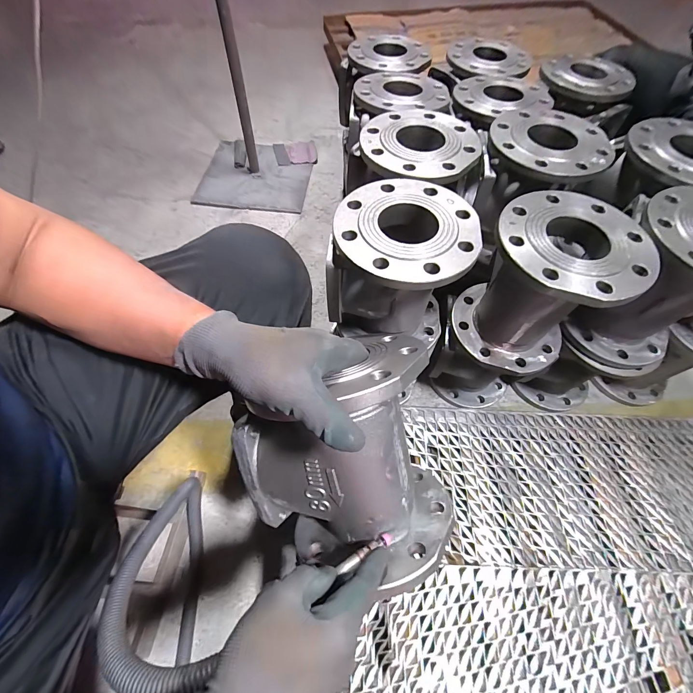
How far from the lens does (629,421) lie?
0.55 meters

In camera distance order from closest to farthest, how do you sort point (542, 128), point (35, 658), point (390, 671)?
point (35, 658), point (390, 671), point (542, 128)

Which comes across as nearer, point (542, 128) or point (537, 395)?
point (542, 128)

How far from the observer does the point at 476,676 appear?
15.42 inches

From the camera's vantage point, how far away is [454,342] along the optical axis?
25.34 inches

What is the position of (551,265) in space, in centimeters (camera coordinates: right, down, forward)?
(25.0, -9.8, 39.0)

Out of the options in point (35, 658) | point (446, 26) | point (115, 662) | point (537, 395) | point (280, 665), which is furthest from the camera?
point (446, 26)

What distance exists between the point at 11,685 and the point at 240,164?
133.1 centimetres

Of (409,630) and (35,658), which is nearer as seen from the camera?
(35,658)

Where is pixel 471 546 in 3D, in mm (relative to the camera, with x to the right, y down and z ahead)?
(179, 287, 459)

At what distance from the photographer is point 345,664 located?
0.23 metres

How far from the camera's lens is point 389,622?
416mm

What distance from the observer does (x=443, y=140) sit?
0.52 metres

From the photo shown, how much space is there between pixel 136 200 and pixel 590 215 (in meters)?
1.26

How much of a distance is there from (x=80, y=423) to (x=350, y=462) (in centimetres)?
28.5

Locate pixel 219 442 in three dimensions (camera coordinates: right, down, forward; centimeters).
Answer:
(-28.5, 21.6, 72.2)

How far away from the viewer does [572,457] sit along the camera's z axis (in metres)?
0.53

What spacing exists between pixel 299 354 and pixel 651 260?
450 mm

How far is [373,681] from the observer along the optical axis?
387 millimetres

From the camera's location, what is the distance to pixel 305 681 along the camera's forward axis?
0.700 feet

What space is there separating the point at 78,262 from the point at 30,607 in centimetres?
29.3

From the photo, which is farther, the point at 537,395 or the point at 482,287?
the point at 537,395

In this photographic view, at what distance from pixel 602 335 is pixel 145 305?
69.5 centimetres
